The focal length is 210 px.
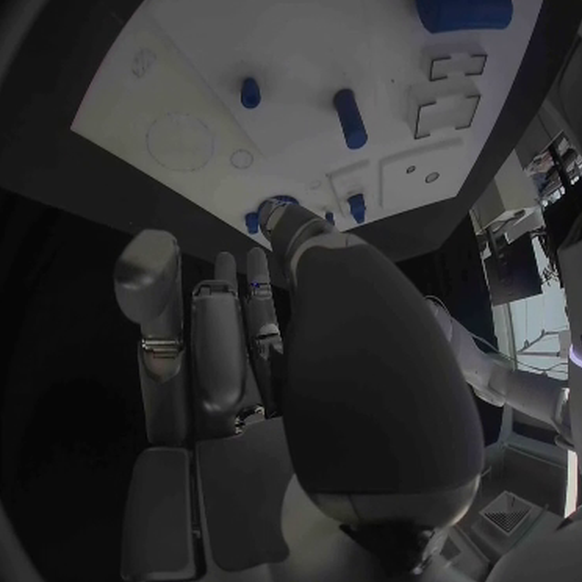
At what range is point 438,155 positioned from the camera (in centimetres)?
20.4

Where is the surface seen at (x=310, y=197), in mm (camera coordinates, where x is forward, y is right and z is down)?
(271, 26, -100)

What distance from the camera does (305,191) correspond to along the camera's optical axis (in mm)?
256

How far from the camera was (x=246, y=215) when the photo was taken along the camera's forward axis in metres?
0.277

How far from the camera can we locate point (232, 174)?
203 mm

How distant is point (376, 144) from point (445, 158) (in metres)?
0.111

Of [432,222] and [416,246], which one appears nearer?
[432,222]

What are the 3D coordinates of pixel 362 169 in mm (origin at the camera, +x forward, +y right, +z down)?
(230, 85, -118)

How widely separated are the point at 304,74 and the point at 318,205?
183 millimetres

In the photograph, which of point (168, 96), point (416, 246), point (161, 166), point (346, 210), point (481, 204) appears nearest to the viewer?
point (168, 96)

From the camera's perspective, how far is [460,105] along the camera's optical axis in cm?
12.3

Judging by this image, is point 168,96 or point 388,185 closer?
point 168,96

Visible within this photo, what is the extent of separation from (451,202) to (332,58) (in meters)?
0.379

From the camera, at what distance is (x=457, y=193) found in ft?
0.997

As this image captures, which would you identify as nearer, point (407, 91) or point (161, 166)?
point (407, 91)

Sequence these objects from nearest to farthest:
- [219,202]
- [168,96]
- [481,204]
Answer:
[168,96] < [219,202] < [481,204]

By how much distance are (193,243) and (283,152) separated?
208 millimetres

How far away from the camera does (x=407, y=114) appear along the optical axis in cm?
16.0

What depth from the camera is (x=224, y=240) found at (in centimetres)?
33.5

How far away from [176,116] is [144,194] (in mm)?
101

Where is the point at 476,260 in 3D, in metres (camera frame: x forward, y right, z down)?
(1.111, 1.284, -0.173)

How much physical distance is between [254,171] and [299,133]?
0.063 m

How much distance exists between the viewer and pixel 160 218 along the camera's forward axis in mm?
239
